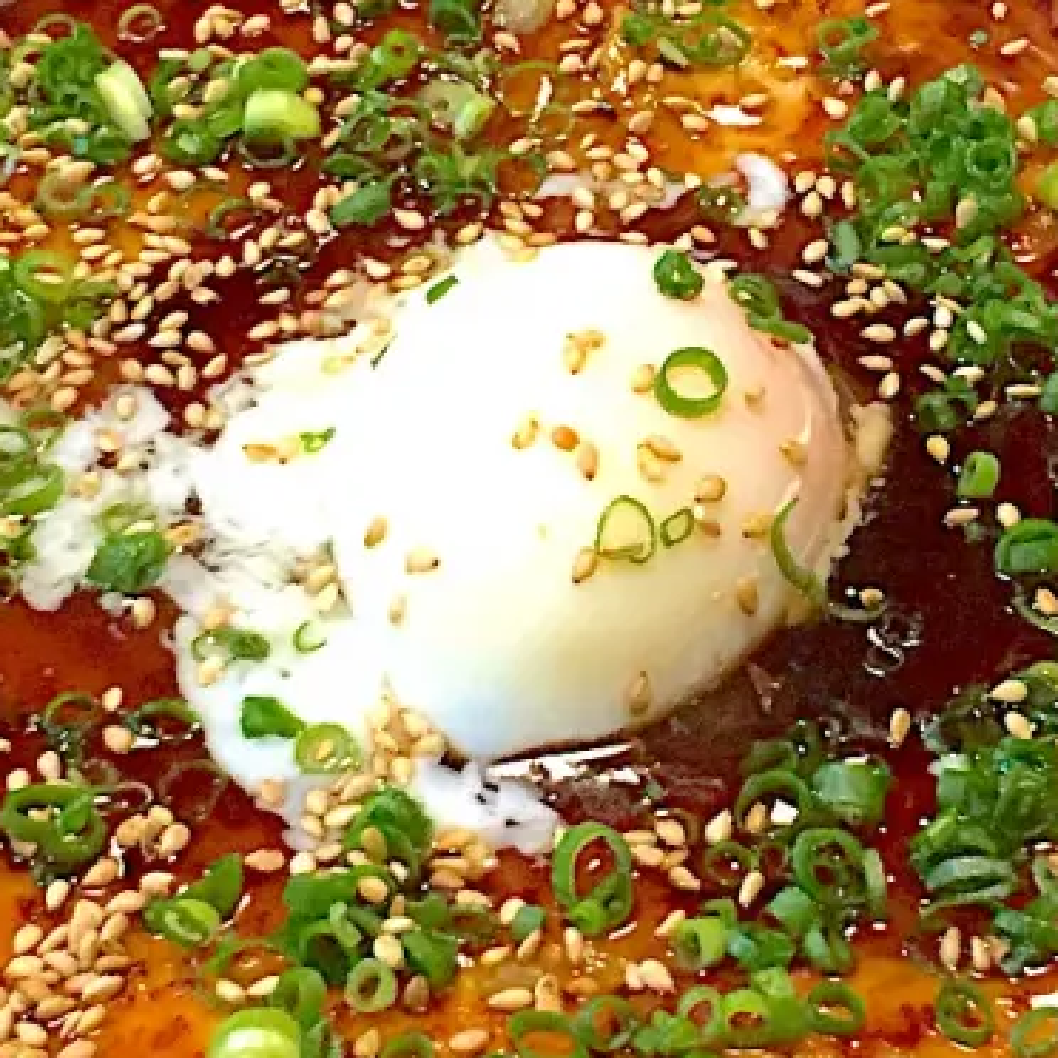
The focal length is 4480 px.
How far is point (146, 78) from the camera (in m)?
0.405
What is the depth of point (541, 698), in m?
0.347
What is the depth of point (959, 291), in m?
0.379
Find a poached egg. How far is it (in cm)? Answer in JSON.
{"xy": [476, 521], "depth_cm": 35.0}
